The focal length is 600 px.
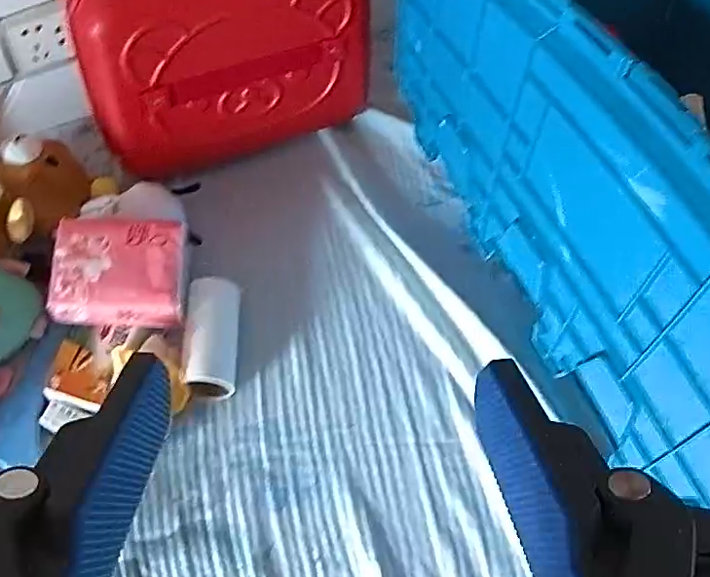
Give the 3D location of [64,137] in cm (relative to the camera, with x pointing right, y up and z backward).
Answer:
(-32.6, 16.3, -60.1)

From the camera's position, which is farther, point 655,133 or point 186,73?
point 186,73

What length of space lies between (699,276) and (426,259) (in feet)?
1.052

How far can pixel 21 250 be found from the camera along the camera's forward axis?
0.483m

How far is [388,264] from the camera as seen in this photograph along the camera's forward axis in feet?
1.863

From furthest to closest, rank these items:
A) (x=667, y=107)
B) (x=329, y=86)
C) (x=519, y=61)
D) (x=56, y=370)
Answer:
(x=329, y=86)
(x=56, y=370)
(x=519, y=61)
(x=667, y=107)

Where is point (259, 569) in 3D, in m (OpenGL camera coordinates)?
(-0.070, -0.220, -0.426)

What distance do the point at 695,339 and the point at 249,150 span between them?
0.460 meters

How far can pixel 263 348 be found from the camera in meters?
0.519

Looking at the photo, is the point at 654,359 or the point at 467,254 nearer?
the point at 654,359

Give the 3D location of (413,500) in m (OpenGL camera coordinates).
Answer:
(0.048, -0.172, -0.464)

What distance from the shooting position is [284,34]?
504mm

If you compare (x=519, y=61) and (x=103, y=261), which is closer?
(x=519, y=61)

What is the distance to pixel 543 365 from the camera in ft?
1.670

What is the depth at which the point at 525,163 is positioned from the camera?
39.1 centimetres

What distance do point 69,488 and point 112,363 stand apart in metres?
0.428

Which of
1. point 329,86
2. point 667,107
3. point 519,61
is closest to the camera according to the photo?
point 667,107

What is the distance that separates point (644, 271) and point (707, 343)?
0.190ft

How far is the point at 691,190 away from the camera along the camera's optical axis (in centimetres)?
26.6

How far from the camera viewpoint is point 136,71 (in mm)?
468

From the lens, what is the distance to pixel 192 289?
0.501m

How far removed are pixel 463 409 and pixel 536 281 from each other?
13.7cm

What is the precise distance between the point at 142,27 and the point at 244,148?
0.176 m
